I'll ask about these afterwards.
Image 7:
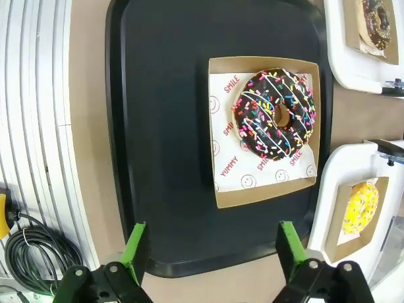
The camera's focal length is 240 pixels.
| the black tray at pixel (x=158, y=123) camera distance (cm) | 23.2 |
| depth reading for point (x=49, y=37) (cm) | 28.2 |
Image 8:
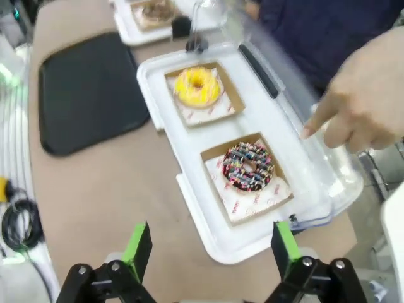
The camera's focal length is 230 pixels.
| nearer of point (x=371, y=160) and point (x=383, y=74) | point (x=383, y=74) |
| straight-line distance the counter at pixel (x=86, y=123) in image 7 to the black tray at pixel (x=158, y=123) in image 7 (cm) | 7.2 |
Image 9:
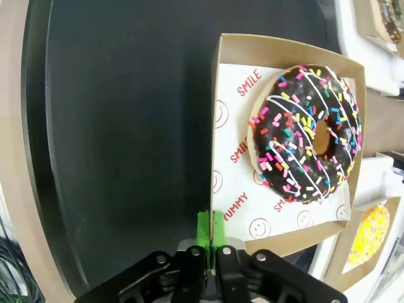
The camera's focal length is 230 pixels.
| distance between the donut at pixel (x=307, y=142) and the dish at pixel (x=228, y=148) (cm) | 4.7 |
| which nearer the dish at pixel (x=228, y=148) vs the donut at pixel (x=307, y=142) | donut |
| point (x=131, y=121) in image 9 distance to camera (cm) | 15.0 |
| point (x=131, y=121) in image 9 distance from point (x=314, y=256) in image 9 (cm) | 25.1 |
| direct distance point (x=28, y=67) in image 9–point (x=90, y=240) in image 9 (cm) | 13.7 |
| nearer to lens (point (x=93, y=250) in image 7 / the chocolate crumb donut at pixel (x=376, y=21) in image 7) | chocolate crumb donut at pixel (x=376, y=21) in image 7 |
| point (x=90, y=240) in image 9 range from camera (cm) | 15.9 |
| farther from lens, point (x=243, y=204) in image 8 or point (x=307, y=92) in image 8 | point (x=243, y=204) in image 8 |
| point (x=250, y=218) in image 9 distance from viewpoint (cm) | 14.9 |
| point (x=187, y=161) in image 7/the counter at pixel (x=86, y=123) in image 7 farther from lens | point (x=187, y=161) in image 7 |
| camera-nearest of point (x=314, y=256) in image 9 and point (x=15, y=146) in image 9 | point (x=15, y=146) in image 9 |
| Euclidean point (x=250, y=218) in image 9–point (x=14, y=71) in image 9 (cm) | 19.9 |
